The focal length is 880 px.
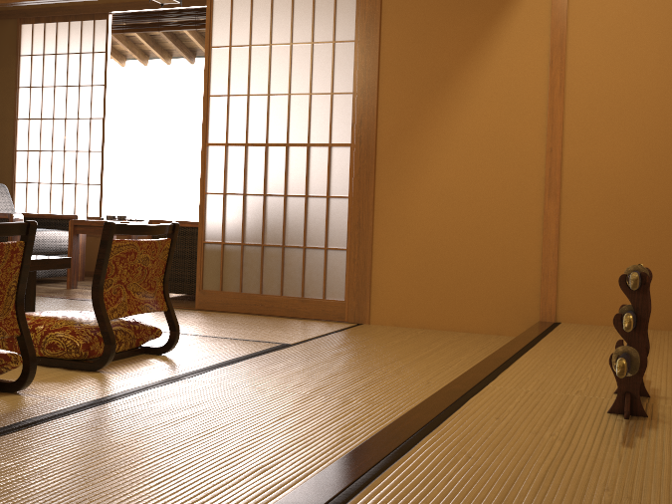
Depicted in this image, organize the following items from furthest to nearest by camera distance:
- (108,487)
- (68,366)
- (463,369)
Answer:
(463,369) > (68,366) > (108,487)

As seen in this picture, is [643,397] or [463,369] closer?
[643,397]

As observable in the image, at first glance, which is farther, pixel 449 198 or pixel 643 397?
pixel 449 198

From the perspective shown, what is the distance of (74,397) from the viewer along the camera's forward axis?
274 centimetres

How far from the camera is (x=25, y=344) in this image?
8.95 feet

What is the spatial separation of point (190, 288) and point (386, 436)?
384 cm

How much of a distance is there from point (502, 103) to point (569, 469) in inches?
122

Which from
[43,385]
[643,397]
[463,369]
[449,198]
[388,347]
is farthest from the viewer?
[449,198]

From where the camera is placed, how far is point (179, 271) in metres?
5.76

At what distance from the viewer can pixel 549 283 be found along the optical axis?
458 cm

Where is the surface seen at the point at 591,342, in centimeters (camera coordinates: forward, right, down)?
(384, 110, 39)

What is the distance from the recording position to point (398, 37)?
4837 mm

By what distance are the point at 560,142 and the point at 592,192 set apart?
30 cm

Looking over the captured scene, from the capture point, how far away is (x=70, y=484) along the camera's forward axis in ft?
6.20

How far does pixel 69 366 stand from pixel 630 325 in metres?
1.99

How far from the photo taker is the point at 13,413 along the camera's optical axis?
2496 mm

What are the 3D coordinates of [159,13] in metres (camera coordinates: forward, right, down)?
(7.37, -1.49, -2.02)

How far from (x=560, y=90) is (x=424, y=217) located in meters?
0.97

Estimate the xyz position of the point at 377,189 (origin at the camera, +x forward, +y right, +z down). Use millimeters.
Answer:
(4904, 232, -346)

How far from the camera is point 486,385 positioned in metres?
2.73

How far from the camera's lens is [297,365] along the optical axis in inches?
138

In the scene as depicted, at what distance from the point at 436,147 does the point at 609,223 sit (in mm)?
980
